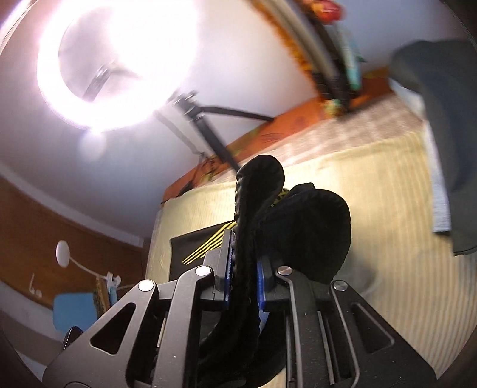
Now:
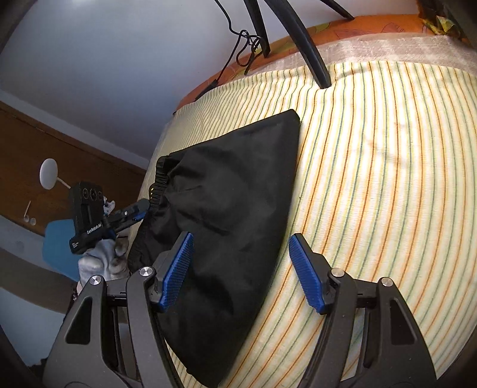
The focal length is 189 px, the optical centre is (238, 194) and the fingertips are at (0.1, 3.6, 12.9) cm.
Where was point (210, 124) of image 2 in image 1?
[194, 218]
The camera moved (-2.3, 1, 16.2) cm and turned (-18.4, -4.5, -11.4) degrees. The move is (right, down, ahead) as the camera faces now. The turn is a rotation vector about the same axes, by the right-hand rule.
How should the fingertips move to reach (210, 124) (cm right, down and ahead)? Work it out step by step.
Match in image 1: (194, 218)
Lens distortion: too large to triangulate
Estimated depth ≈ 28.3 cm
Right of the camera ≈ -4.4 cm
Down from the camera ≈ -11.1 cm
From the fingertips = (right, down, depth) − fingertips = (-4.4, -11.1, 28.3) − (0.1, 3.6, 12.9) = (-4.5, -14.7, 15.4) cm
Would closing now pinch that exact spot? no
